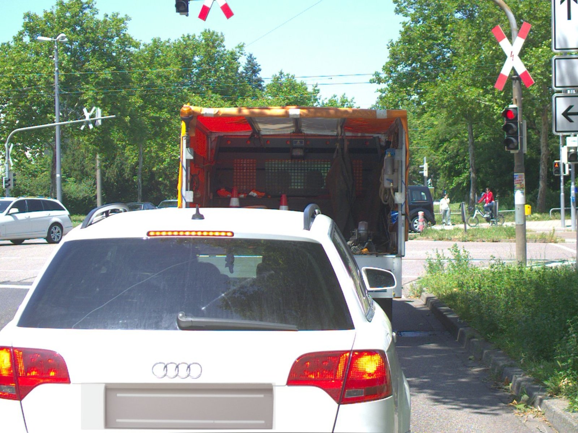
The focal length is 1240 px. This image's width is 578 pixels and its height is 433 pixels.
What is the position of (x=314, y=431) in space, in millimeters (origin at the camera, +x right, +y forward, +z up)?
(89, 4312, -742)

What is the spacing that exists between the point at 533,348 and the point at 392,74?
2366 inches

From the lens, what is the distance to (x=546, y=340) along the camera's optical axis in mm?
9890

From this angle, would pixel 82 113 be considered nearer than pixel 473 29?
No

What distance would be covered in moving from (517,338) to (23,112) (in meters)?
65.8

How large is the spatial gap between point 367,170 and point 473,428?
23.3ft

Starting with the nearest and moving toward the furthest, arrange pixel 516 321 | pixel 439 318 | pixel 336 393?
pixel 336 393
pixel 516 321
pixel 439 318

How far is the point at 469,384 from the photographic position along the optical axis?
33.1 ft

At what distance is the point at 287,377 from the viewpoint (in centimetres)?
431

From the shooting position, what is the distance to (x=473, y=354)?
12031 millimetres

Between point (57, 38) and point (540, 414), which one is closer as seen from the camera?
point (540, 414)

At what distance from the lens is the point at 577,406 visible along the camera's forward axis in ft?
27.3

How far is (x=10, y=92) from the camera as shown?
76.0 metres

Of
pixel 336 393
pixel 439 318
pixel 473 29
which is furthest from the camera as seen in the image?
pixel 473 29

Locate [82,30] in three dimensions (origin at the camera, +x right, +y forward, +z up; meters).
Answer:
(-12.63, 75.33, 11.26)

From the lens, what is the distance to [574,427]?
774 centimetres

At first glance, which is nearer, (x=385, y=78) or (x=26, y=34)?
(x=385, y=78)

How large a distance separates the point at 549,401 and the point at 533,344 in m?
2.52

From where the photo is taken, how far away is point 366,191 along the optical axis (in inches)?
591

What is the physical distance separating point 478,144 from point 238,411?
249ft

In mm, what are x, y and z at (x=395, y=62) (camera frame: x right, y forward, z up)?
(6108, 71173, 8805)

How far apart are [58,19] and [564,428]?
71.2m

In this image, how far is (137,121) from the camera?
77591 mm
